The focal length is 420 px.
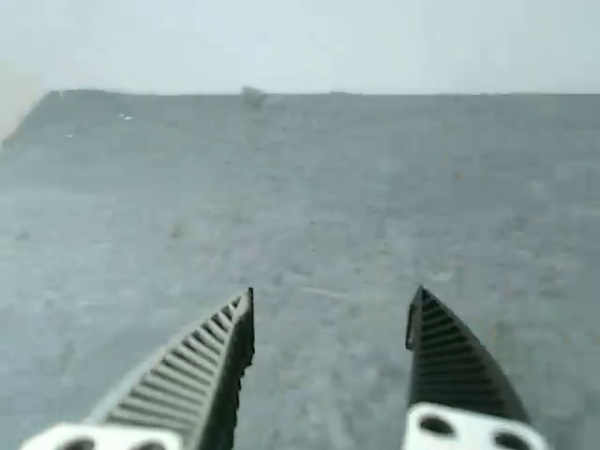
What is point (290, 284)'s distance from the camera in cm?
27.8

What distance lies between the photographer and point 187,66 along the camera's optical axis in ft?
1.536

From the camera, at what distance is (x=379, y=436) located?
22.2cm

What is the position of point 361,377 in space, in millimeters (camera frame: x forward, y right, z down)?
(240, 35, 83)

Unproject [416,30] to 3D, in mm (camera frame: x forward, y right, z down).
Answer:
(407, 113, -191)

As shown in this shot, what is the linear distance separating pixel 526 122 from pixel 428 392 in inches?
13.52

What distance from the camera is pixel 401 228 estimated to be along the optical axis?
0.296 meters

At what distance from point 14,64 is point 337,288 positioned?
50.0cm

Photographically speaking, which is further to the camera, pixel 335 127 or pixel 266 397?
pixel 335 127

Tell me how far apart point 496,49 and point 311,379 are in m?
0.354

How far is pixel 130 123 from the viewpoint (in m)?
0.418

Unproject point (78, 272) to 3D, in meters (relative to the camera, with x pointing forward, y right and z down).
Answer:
(0.306, -0.159, 0.030)

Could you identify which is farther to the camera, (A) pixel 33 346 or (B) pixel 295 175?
(B) pixel 295 175

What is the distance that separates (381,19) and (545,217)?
242 millimetres

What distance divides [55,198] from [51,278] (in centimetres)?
8.9

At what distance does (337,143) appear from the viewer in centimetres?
35.4

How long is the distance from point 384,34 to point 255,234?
0.251 m

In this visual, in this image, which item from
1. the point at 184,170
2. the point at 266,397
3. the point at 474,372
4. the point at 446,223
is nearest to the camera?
the point at 474,372

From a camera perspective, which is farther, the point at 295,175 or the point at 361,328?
the point at 295,175

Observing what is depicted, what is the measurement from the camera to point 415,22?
40.3cm

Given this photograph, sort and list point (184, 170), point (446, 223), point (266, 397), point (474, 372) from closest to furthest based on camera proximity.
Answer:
point (474, 372), point (266, 397), point (446, 223), point (184, 170)

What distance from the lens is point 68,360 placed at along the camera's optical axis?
0.265m

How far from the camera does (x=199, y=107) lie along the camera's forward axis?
420 mm
